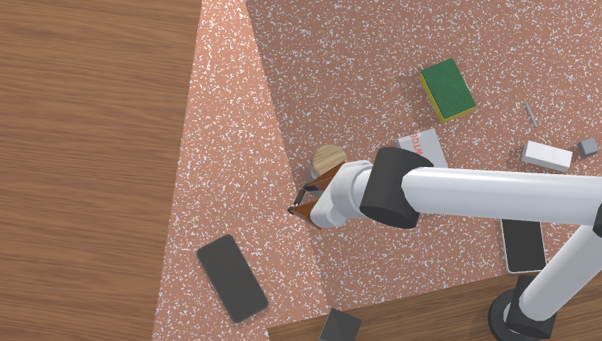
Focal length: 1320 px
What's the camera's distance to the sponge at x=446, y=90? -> Roughly 2.42 meters.
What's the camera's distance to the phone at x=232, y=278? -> Roughly 2.33 meters.
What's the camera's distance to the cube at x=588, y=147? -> Roughly 2.42 meters.
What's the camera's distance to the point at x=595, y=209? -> Roughly 1.57 meters.
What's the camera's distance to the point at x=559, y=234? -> Roughly 2.40 meters.
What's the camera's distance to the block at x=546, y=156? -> Roughly 2.40 meters.
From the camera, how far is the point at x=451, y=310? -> Roughly 2.35 meters.
